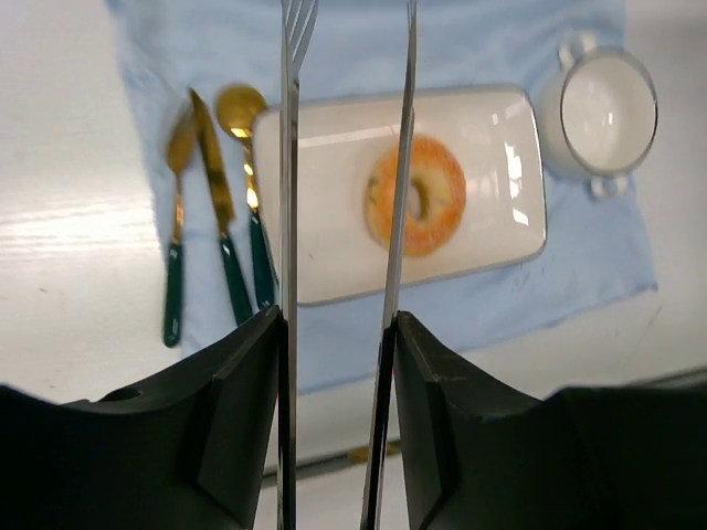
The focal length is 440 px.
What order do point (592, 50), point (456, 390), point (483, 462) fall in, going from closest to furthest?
point (483, 462), point (456, 390), point (592, 50)

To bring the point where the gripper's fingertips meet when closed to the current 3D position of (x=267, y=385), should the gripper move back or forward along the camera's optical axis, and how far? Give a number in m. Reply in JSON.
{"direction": "back", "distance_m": 0.026}

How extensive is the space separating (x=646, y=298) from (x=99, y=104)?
21.81 inches

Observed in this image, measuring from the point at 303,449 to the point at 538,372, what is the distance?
245 mm

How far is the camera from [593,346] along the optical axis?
1.492 feet

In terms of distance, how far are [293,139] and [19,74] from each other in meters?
0.196

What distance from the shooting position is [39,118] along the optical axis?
30.9 centimetres

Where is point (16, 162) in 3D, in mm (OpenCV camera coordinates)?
(-242, -76, 307)

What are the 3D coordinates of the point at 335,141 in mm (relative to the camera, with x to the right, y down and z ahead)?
(-15, -103, 350)

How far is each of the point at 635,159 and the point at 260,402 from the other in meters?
0.419

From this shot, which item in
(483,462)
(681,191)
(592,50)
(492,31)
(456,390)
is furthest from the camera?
(681,191)

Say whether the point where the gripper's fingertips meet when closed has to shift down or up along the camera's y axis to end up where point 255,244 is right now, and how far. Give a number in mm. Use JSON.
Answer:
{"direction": "up", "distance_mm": 36}

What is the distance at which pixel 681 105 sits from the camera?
1.531 ft

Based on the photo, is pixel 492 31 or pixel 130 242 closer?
pixel 130 242

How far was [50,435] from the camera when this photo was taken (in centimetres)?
4.2

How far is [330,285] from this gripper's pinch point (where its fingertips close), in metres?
0.205

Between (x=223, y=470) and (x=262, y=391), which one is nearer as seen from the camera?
(x=223, y=470)

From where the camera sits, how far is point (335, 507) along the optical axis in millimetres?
386

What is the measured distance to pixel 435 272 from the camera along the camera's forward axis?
0.373m

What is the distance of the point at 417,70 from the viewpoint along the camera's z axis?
0.378 m

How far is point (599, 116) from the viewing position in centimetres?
41.6

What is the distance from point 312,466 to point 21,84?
372 millimetres

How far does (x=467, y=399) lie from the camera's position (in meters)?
0.073

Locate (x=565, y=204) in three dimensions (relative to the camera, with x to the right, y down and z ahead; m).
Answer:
(0.210, -0.064, 0.429)

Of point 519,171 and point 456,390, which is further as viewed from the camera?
point 519,171

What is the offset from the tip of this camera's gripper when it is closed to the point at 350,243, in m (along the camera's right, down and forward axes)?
(0.004, -0.038, 0.214)

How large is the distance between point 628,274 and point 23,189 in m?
0.550
